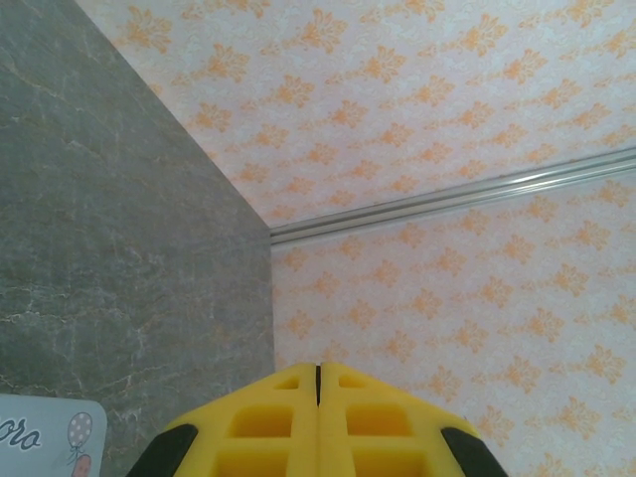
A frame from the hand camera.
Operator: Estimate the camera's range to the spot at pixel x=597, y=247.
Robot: Roughly 68.0 cm from the viewpoint.
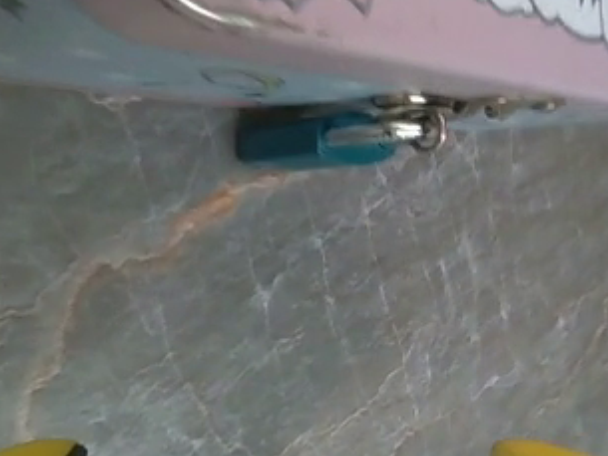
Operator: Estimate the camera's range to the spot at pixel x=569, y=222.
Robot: Roughly 27.8 cm from the viewpoint.
